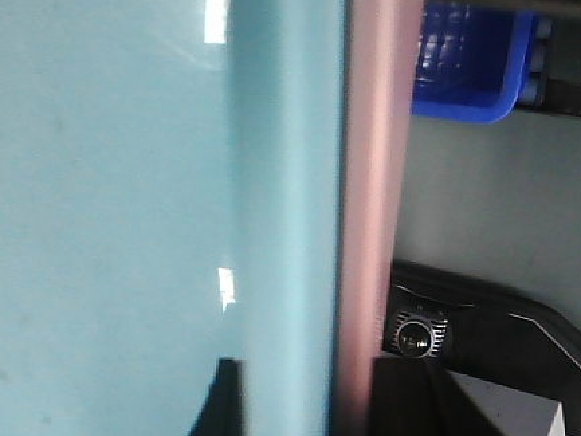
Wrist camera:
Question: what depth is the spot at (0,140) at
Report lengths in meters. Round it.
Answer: 0.17 m.

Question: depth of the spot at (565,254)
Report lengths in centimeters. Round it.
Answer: 85 cm.

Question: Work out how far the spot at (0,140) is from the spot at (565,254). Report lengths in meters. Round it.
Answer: 0.81 m.

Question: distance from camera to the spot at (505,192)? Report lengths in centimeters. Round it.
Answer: 90 cm.

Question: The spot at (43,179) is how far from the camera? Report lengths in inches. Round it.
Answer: 6 in.

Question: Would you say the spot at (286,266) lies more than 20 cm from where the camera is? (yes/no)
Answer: No.

